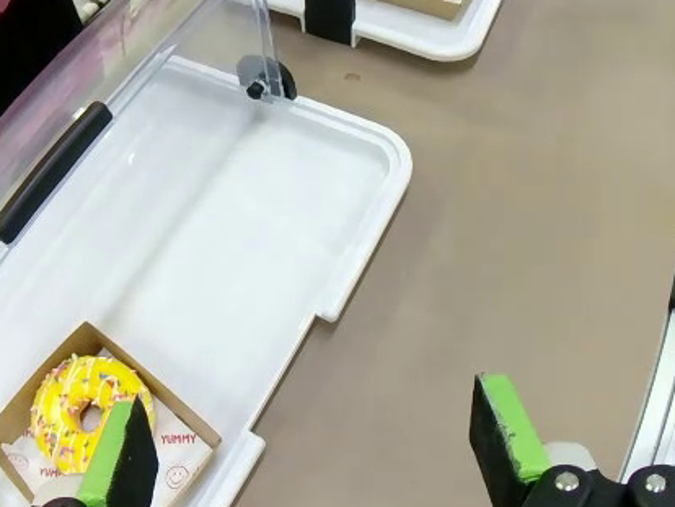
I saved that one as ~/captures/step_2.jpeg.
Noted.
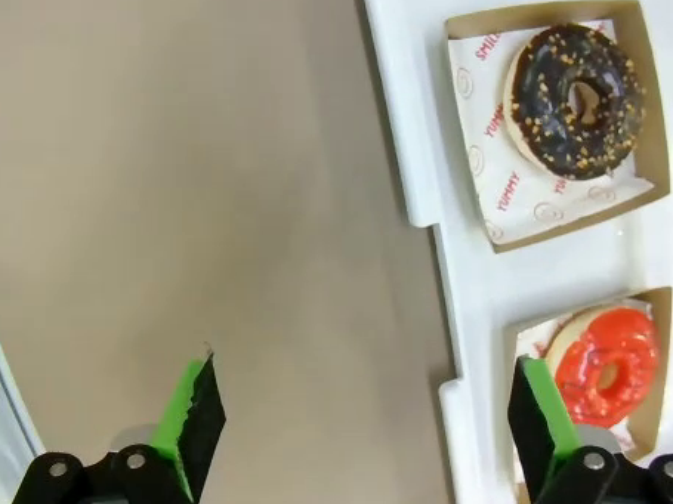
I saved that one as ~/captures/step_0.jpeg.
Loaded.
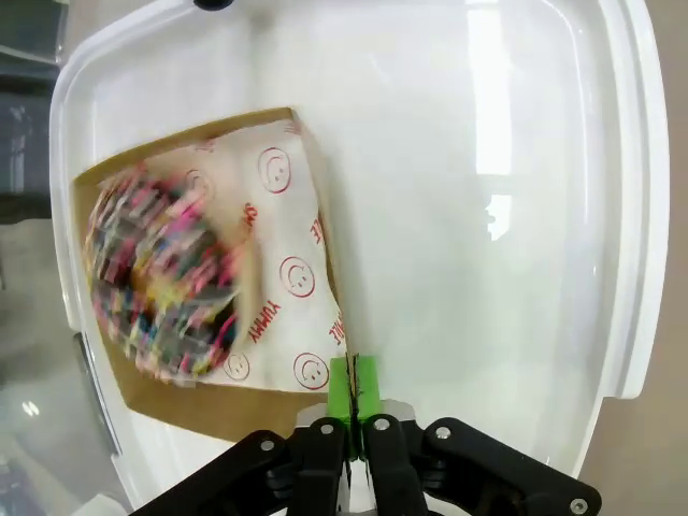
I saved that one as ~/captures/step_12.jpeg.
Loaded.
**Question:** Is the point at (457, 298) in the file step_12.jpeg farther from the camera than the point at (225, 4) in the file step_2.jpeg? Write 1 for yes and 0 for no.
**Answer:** 0

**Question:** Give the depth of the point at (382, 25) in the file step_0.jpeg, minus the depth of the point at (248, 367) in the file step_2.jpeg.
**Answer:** -0.179 m.

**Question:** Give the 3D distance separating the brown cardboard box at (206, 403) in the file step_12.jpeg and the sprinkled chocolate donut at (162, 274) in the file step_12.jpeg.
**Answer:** 0.075 m.

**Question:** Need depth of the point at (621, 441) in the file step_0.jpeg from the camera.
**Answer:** 0.360 m.

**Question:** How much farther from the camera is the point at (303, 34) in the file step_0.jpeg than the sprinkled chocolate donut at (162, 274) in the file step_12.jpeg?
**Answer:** 0.138 m.

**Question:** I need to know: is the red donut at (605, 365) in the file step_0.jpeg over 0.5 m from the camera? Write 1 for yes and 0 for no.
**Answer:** 0

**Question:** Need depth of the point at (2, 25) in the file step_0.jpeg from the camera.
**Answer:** 0.240 m.

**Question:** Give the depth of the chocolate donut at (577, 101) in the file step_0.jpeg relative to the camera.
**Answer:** 0.286 m.

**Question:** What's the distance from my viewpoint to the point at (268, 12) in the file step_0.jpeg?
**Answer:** 0.268 m.

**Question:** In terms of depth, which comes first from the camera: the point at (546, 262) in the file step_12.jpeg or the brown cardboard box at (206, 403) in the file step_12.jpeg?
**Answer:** The point at (546, 262) in the file step_12.jpeg.

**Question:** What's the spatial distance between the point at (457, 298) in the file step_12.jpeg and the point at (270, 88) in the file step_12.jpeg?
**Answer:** 0.117 m.

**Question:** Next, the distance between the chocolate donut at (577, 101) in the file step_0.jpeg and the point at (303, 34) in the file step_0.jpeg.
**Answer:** 0.164 m.

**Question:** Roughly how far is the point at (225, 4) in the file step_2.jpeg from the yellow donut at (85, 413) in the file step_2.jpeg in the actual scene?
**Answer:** 0.315 m.

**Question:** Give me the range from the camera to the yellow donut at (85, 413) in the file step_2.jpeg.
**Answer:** 0.392 m.

